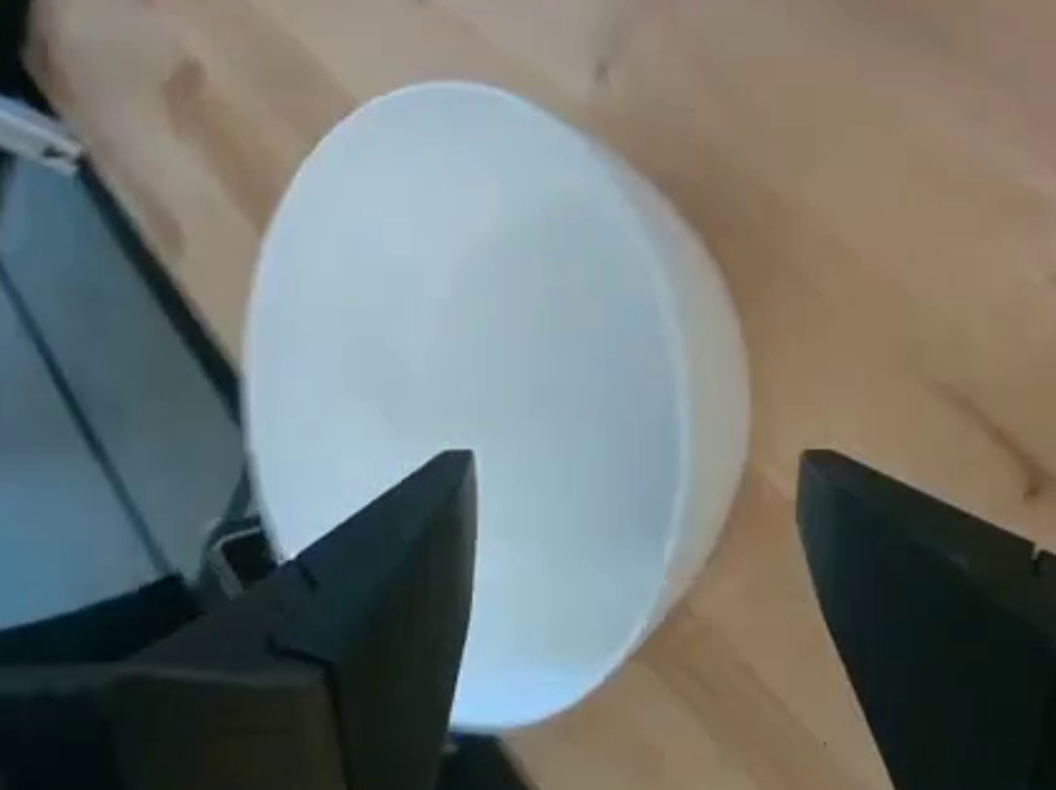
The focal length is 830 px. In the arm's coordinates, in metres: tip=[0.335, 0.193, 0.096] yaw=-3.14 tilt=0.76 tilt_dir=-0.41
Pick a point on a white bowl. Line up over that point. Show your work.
White bowl: pixel (491, 319)
Going straight down, the gripper lands at: (921, 403)
Error right in the picture ~ -0.133 m
Error up in the picture ~ 0.015 m
Picture right, in the arm's axes = (cos(yaw), sin(yaw)) = (cos(-3.14), sin(-3.14)) = (-1.000, -0.002)
Picture up, in the arm's axes = (-sin(yaw), cos(yaw)) = (0.002, -1.000)
Move = error right * picture right + error up * picture up = -0.133 * (-1.000, -0.002) + 0.015 * (0.002, -1.000) = (0.133, -0.015) m
Target = tip + move = (0.335, 0.193) + (0.133, -0.015) = (0.468, 0.178) m
Distance to move = sqrt(0.133**2 + (-0.015)**2) = 0.134 m
Already lined up (within 0.02 m)? 0.134 >= 0.02, so no
